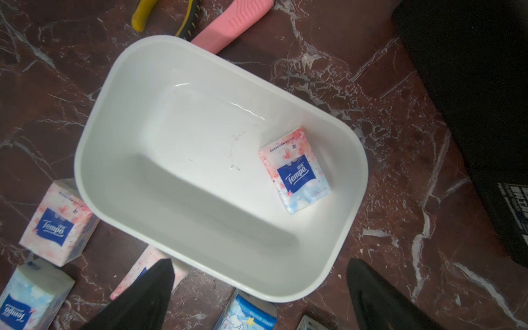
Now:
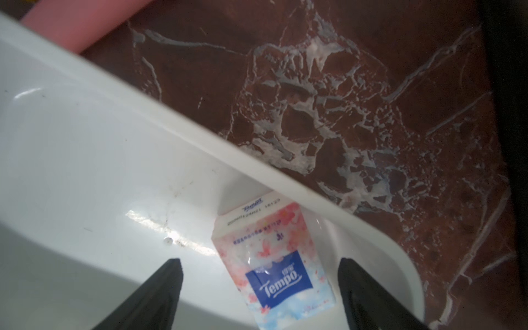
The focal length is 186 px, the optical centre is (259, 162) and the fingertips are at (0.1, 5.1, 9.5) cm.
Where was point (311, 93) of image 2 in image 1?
[306, 81]
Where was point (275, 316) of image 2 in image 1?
[295, 199]
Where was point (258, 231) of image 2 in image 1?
[282, 143]
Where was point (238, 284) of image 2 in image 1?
[273, 177]
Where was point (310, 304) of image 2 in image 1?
[315, 190]
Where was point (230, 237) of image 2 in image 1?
[268, 148]
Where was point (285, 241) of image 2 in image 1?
[297, 148]
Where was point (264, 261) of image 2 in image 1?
[286, 161]
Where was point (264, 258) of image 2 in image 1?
[286, 159]
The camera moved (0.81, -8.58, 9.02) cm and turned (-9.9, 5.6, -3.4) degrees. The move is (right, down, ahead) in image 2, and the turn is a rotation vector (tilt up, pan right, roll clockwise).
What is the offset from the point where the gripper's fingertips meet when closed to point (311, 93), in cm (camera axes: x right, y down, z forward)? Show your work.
In image 1: (306, 81)
Lens distortion: small, but non-square pixels can throw off triangulation
Depth by eye ≈ 12.3 cm
Right of the camera ≈ 3.5 cm
Down from the camera ≈ -4.2 cm
From the fingertips = (right, down, depth) - fingertips = (3.5, -4.2, 12.3) - (0.1, 5.1, 9.5) = (3.4, -9.3, 2.8) cm
Is that point where the fingertips would close? no
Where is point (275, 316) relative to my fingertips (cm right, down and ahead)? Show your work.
In image 1: (295, 199)
Lens distortion: small
With the camera's turn undone = (295, 199) rotated by (9.9, -5.6, 3.4) degrees = (275, 168)
Shift in y = 168 - 316 = -148 px
Pixels from centre = 168 - 162 = 6 px
Depth = (focal length × move down - pixels from centre × move ahead) / shift = (186 × (-8.58) - 6 × 9.02) / (-148) = (-1595.88 - 54.12) / (-148) = -1650 / (-148) = 11.1 cm
Right of the camera ≈ 1.0 cm
Down from the camera ≈ 8.6 cm
From the fingertips = (right, down, depth) - fingertips = (1.0, 8.6, 11.1) - (0.1, 5.1, 9.5) = (0.9, 3.5, 1.6) cm
Is that point where the fingertips would close? no
